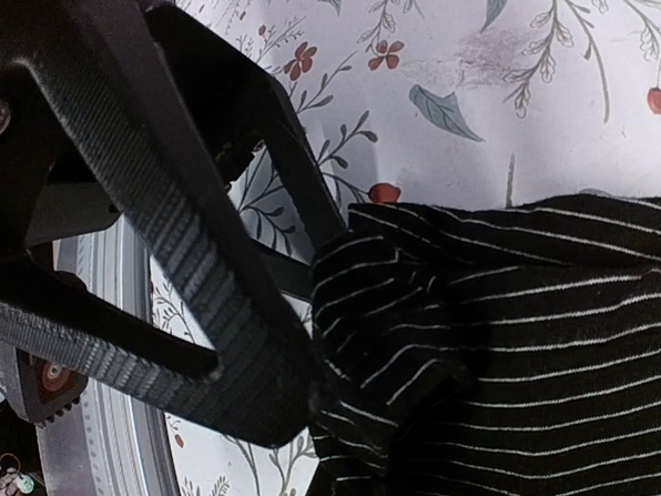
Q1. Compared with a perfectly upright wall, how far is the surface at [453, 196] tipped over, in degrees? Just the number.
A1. 90

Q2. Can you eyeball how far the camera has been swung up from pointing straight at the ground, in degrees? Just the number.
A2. 40

